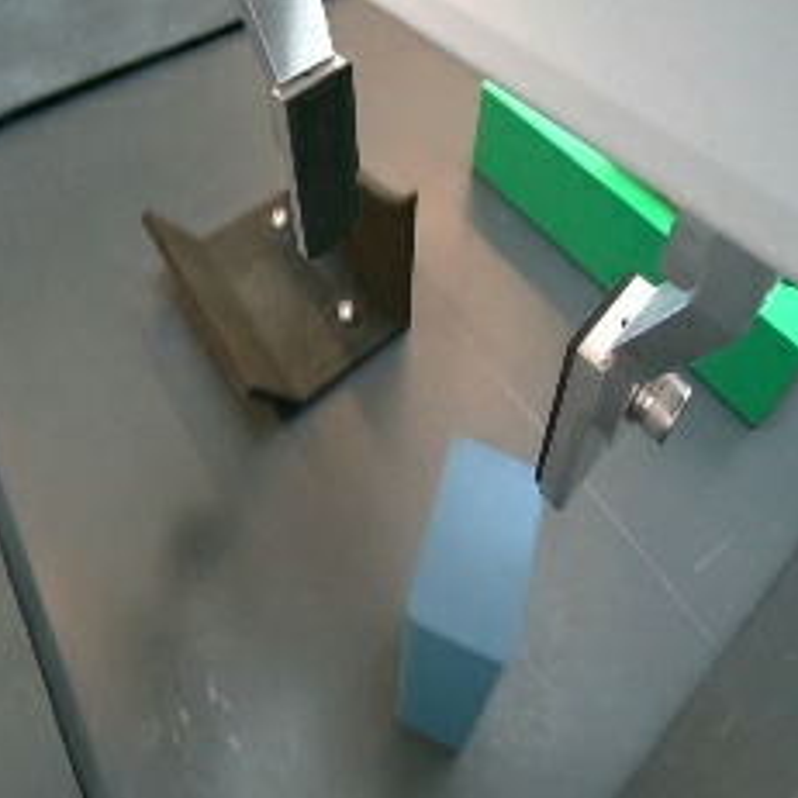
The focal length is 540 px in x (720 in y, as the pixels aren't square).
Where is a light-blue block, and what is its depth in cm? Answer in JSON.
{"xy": [471, 578], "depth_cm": 15.8}
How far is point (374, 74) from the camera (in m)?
0.440
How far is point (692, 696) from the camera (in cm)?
24.3
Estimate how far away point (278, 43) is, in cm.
12.1
